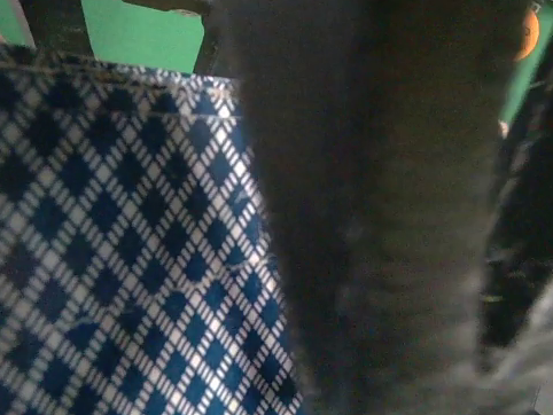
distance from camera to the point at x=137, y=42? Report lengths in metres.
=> 0.292
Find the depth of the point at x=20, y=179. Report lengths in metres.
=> 0.035
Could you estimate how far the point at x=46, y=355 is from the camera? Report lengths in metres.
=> 0.037
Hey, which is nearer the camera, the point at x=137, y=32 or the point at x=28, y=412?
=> point at x=28, y=412
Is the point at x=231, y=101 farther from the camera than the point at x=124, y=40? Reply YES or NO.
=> NO
